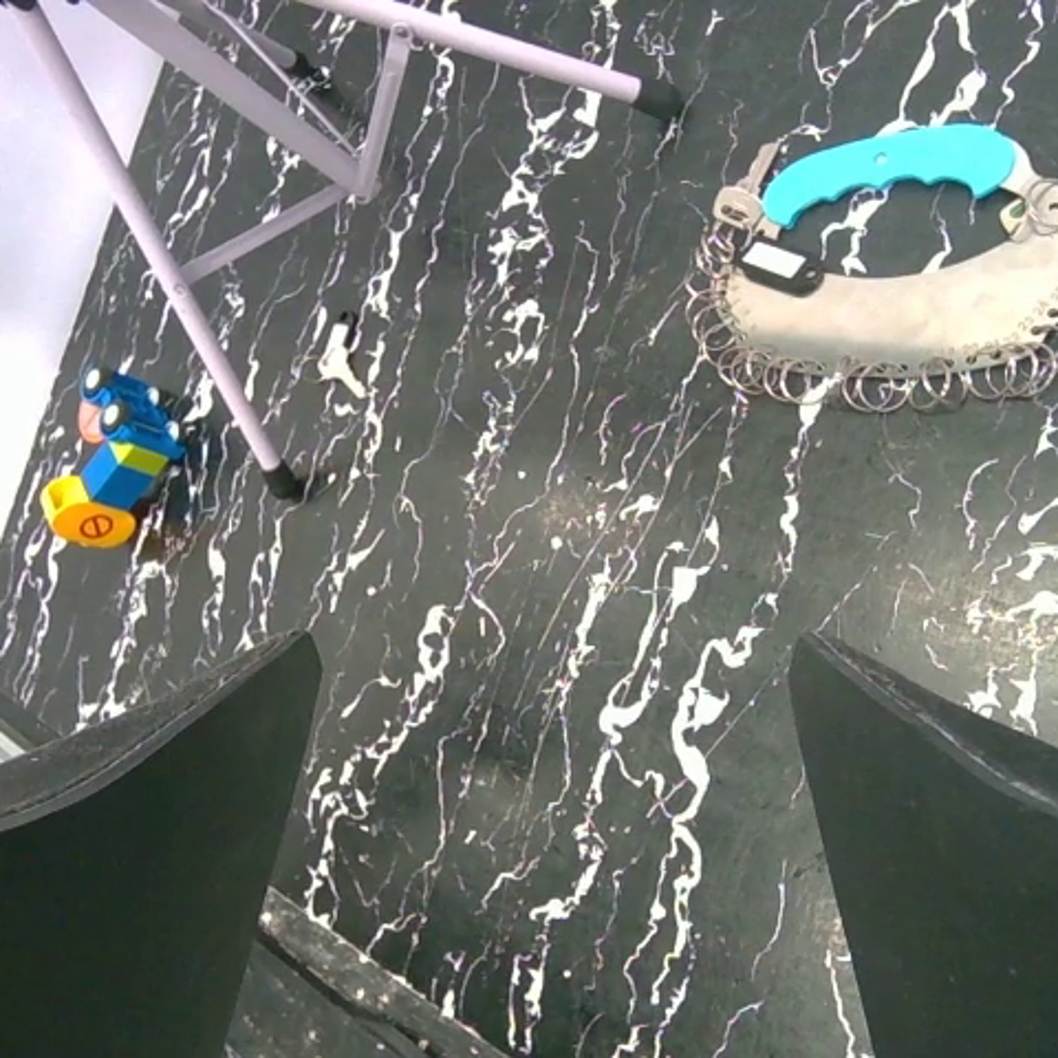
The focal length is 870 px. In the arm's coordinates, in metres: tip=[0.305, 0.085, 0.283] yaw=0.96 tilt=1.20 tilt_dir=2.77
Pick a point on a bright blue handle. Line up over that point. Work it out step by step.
Bright blue handle: pixel (891, 173)
Going straight down, the gripper lands at: (882, 729)
Gap right in the picture ≈ 0.031 m
Gap up in the picture ≈ 0.261 m
Picture right, in the arm's axes = (cos(yaw), sin(yaw)) = (cos(0.96), sin(0.96)) = (0.574, 0.819)
Picture up, in the arm's axes = (-sin(yaw), cos(yaw)) = (-0.819, 0.574)
Move = gap right × picture right + gap up × picture up = 0.031 × (0.574, 0.819) + 0.261 × (-0.819, 0.574) = (-0.196, 0.175) m
Target = tip + move = (0.305, 0.085) + (-0.196, 0.175) = (0.109, 0.260) m
Distance to move = √((-0.196)² + 0.175²) = 0.263 m
Lined up before the move (within 0.02 m)? 0.263 ≥ 0.02, so no
